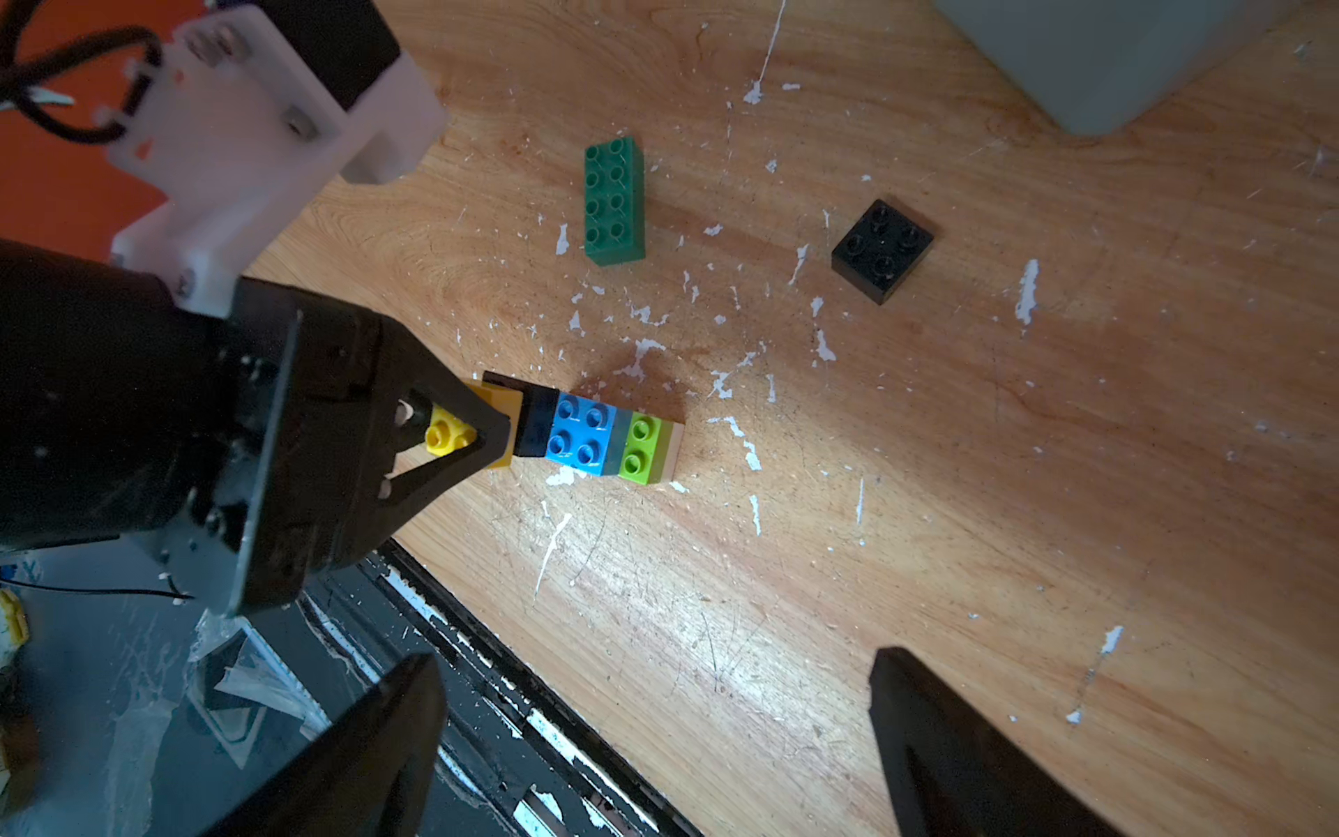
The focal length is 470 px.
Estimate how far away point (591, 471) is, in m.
0.222
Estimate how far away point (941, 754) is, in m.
0.075
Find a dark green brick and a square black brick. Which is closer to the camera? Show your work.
Dark green brick: pixel (616, 178), depth ≈ 27.2 cm
Square black brick: pixel (886, 242), depth ≈ 22.0 cm
Comparison: 22.0 < 27.2
Answer: square black brick
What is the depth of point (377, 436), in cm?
12.8
